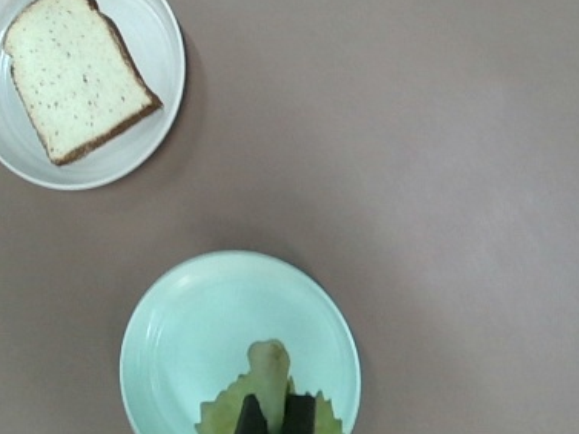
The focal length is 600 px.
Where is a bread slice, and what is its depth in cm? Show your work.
Location: (83, 92)
Opposite edges: (30, 5), (109, 138)
Span in the image = √((109 − 30)² + (138 − 5)²) = 155 px
Actual span ≈ 13.7 cm
Distance = focal length × actual span / span in the image = 600 × 13.7 / 155 = 53.0 cm
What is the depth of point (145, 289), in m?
0.512
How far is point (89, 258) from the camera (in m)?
0.519
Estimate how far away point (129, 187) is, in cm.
51.4
